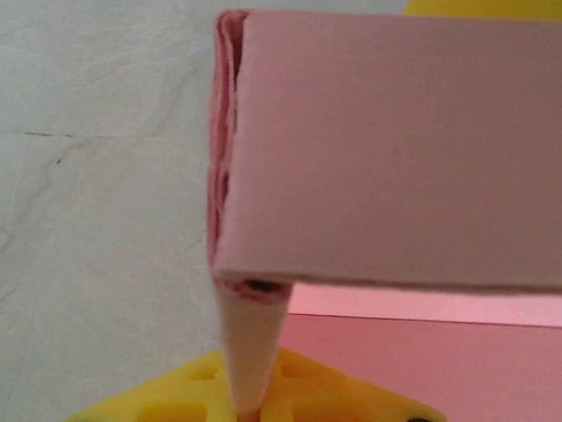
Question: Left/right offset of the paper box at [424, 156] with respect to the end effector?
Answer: right 0.7 inches

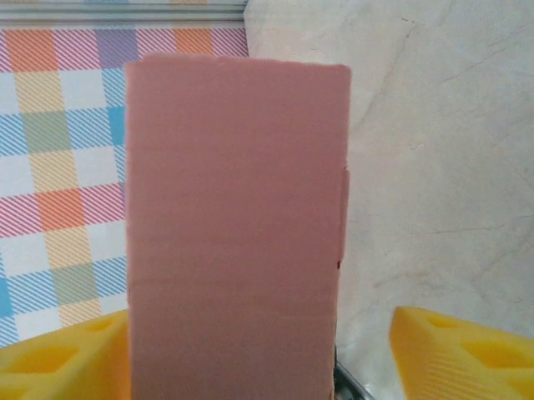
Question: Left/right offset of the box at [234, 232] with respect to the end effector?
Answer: left 0.3 inches

